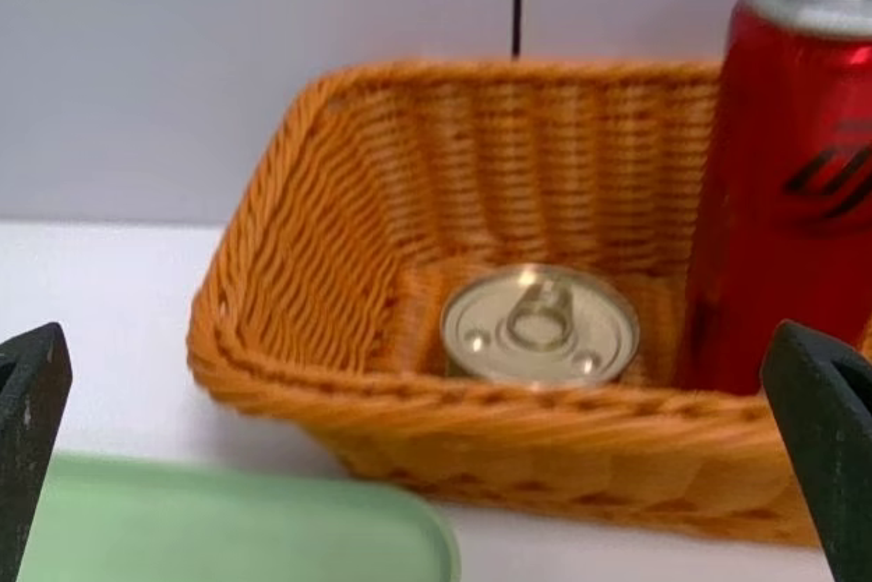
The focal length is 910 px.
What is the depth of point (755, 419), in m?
0.23
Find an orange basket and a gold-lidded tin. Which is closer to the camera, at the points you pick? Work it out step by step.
Orange basket: at (448, 170), depth ≈ 38.2 cm
Gold-lidded tin: at (535, 324), depth ≈ 31.1 cm
Depths: 31.1 < 38.2
Closer: gold-lidded tin
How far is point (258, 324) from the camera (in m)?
0.28
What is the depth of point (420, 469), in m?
0.30
